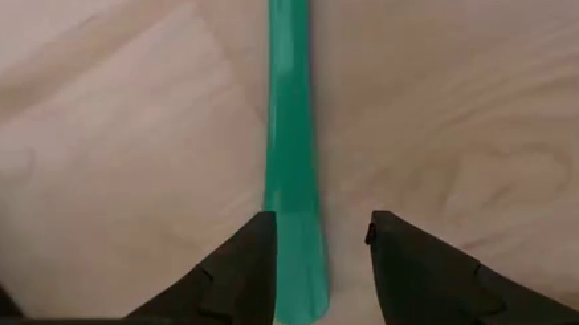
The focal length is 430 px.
- How far left or right of the fingertips is the teal handle at [293, 153] in cm?
- 0.7 cm left
- Tell me the up/down offset of the teal handle at [293, 153] relative to the end effector's line of sight in the wrist image. Measure in cm.
- 1.8 cm up
- How far ahead of your fingertips is the teal handle at [293, 153], counting only the way the gripper faces in cm?
- approx. 1.0 cm
